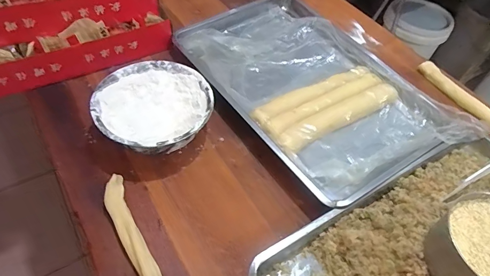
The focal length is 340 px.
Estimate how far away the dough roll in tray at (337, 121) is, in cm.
73.9
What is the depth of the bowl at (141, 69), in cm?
69.5
